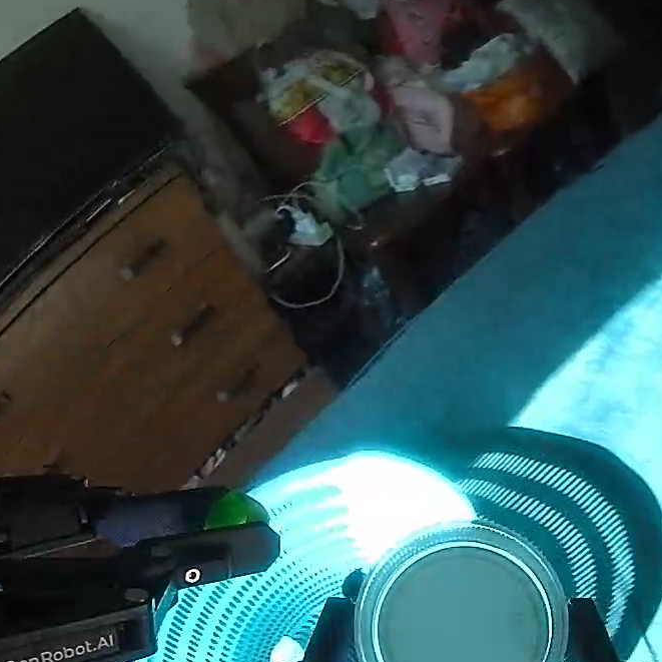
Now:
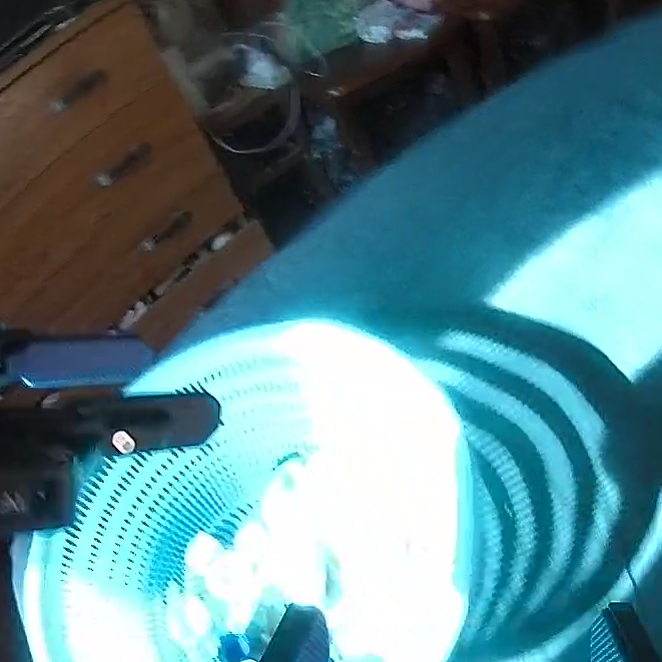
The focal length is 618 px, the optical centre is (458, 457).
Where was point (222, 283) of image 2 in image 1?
[292, 427]
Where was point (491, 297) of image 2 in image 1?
[516, 417]
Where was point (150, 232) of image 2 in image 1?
[224, 385]
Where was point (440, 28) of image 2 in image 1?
[462, 169]
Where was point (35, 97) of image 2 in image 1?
[106, 266]
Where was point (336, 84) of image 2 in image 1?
[375, 235]
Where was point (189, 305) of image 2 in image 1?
[264, 450]
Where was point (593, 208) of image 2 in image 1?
[599, 327]
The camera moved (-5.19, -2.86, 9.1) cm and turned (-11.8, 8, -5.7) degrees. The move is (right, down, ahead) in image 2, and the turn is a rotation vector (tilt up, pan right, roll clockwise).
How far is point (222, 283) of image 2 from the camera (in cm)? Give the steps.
Match in image 1: (292, 427)
Lens distortion: too large to triangulate
Estimated depth: about 126.6 cm
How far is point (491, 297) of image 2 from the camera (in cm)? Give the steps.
Match in image 1: (516, 417)
Lens distortion: small
Corrected for the turn = (516, 417) rotated by (11.8, -8, 5.7) degrees = (440, 288)
Disparity in x = 440 - 491 = -51 px
Pixels from centre = 440 - 458 = -18 px
Depth = (focal length * move right - pixels from centre * move ahead) / disparity = (618 * (-5.19) - (-18) * 9.1) / (-51) = (-3207.42 - (-163.8)) / (-51) = -3043.62 / (-51) = 59.7 cm
